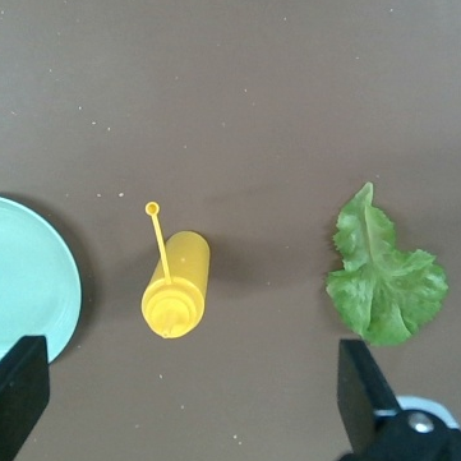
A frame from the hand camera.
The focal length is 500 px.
Q: If a person has spotted the lettuce at [387, 290], is looking rightward in the picture the right advice for finding the yellow squeeze bottle at [178, 289]?
A) yes
B) no
A: B) no
Q: If you removed whichever of the yellow squeeze bottle at [178, 289] or the lettuce at [387, 290] is further right in the image, which would remain?
A) the lettuce
B) the yellow squeeze bottle
A: B) the yellow squeeze bottle
